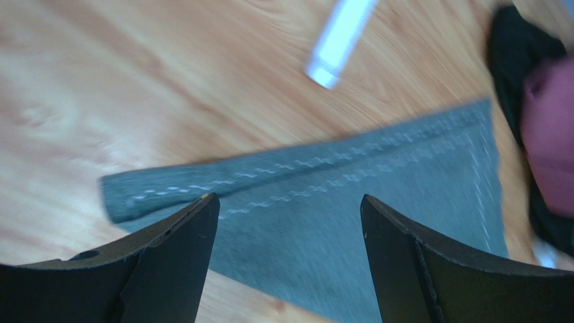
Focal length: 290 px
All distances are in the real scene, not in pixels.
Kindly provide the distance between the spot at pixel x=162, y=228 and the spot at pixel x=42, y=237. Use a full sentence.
The segment joining the spot at pixel x=162, y=228 and the spot at pixel x=42, y=237 has a length of 8.5in.
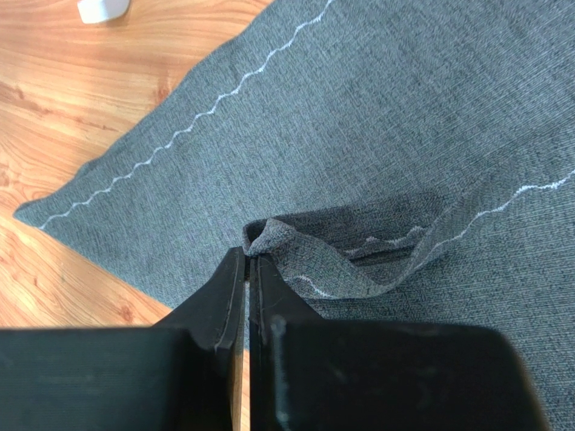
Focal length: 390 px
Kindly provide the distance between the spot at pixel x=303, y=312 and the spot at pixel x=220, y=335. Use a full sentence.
The segment joining the spot at pixel x=303, y=312 and the spot at pixel x=220, y=335 has a length of 0.8in.
